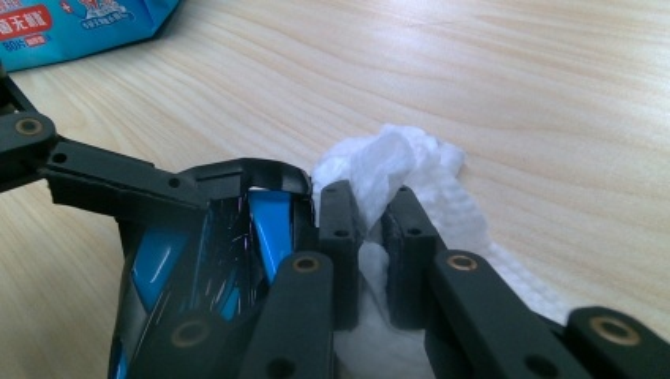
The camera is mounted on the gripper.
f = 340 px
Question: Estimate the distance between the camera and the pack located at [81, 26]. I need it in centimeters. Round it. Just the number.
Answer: 21

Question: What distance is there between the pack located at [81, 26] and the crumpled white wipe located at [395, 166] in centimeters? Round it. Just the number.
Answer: 23

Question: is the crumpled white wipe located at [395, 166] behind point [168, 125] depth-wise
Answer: Nope.

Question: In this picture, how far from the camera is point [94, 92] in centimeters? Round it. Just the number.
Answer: 21

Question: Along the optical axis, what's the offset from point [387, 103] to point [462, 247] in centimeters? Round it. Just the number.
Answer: -7

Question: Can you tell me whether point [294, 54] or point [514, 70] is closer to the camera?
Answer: point [514, 70]

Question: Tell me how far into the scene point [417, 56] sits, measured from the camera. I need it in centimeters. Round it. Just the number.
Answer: 17

